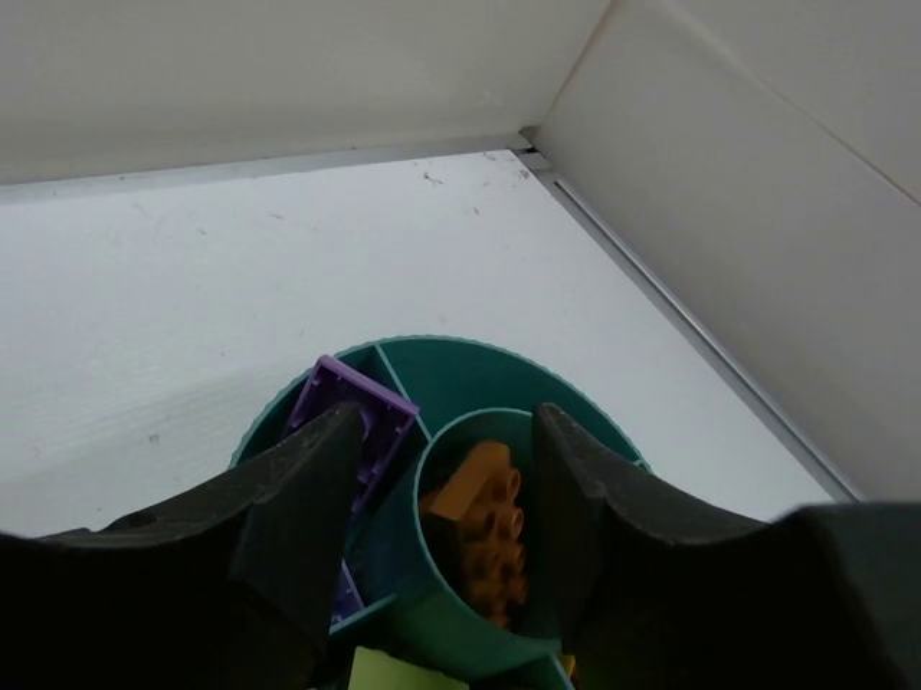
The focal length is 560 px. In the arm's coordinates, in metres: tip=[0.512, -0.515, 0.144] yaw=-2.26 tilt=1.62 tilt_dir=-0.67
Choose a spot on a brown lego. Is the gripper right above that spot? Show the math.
Brown lego: at (478, 495)
Where the gripper would land: (427, 436)
Gap right in the image ≈ 0.016 m
Gap up in the image ≈ -0.014 m
Image right, in the arm's axes = (cos(yaw), sin(yaw)) = (cos(-2.26), sin(-2.26)) = (-0.636, -0.772)
Image up, in the arm's axes = (-sin(yaw), cos(yaw)) = (0.772, -0.636)
Move = gap right × image right + gap up × image up = 0.016 × (-0.636, -0.772) + (-0.014) × (0.772, -0.636) = (-0.021, -0.003) m
New position = tip + move = (0.512, -0.515) + (-0.021, -0.003) = (0.491, -0.518) m
Distance to move = √((-0.021)² + (-0.003)²) = 0.021 m
Lined up (within 0.02 m)? 0.021 ≥ 0.02, so no
